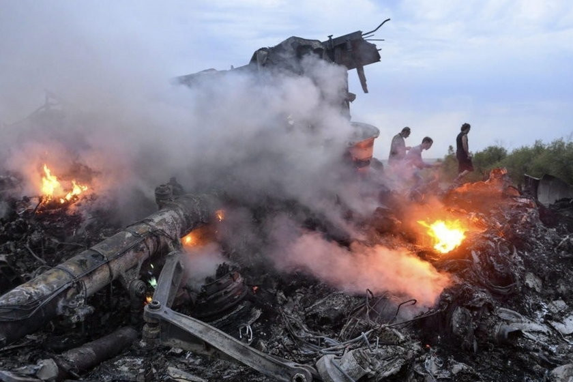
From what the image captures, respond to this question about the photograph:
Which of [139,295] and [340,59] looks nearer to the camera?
[139,295]

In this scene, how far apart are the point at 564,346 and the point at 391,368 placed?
2.77 meters

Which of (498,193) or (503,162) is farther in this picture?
(503,162)

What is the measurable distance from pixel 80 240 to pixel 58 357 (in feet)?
12.3

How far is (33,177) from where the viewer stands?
8.79 m

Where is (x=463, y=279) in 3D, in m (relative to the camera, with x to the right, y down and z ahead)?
(2.88, 1.44, 6.24)

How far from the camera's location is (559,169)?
14820mm

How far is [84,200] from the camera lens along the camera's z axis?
8508 mm

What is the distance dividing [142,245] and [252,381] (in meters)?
2.64

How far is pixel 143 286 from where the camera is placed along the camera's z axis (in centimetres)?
561

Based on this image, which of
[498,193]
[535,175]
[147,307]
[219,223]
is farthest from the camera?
[535,175]

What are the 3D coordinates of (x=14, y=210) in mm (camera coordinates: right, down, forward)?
(-5848, 418, 8258)

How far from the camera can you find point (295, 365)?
3994 mm

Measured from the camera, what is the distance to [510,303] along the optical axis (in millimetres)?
6180

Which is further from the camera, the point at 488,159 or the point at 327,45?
the point at 488,159

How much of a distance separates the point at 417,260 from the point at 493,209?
3.56m

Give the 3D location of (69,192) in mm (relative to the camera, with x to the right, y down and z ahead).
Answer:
(-4829, 23, 8531)

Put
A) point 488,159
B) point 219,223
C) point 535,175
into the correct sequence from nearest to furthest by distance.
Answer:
1. point 219,223
2. point 535,175
3. point 488,159

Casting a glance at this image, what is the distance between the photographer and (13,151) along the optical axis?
9250mm

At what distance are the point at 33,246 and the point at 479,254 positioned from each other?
8.23m

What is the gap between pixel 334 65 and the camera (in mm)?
10375

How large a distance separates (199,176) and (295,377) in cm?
584

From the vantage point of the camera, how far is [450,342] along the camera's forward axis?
516 centimetres
